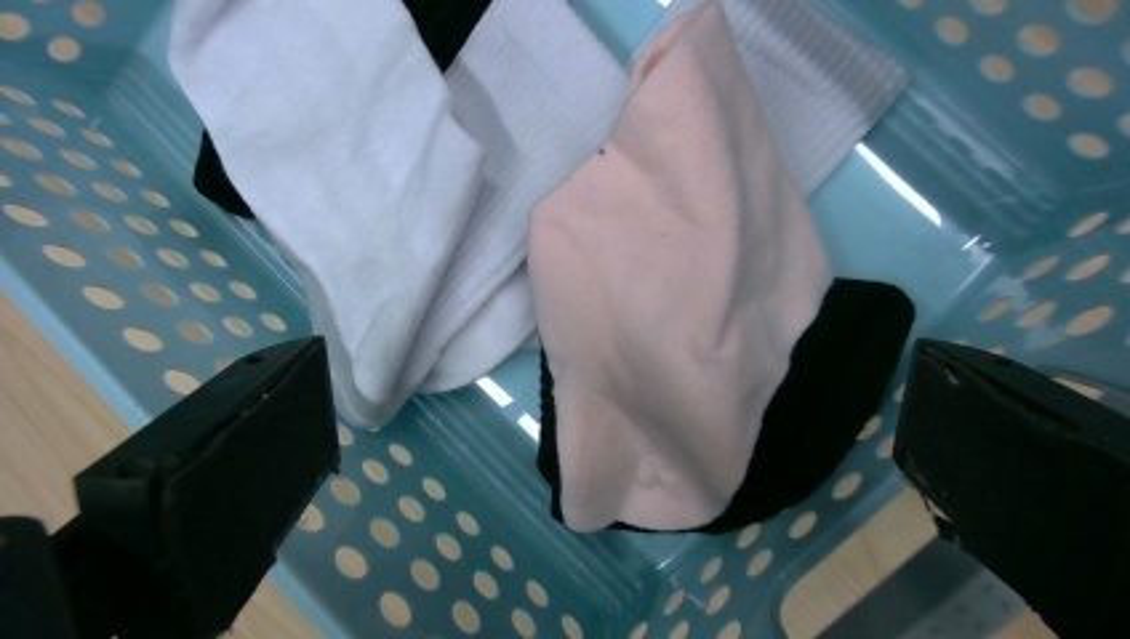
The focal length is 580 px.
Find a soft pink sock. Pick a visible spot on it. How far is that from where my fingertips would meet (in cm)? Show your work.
Where the fingertips would meet: at (609, 353), depth: about 11.2 cm
Soft pink sock: at (680, 275), depth: about 13.0 cm
Forward = object depth - fingertip depth = 13.0 - 11.2 = 1.8 cm
Right of the fingertips: about 1.7 cm
Down from the fingertips: about -1.6 cm
Distance = sqrt(forward^2 + right^2 + down^2) = sqrt(1.8^2 + 1.7^2 + (-1.6)^2) = 2.9 cm
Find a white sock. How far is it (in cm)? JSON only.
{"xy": [307, 73], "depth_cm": 19.1}
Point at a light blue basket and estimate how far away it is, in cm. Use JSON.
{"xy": [971, 209], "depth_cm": 16.9}
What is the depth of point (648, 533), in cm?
19.0
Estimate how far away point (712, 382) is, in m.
0.13
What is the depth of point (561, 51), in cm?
16.7
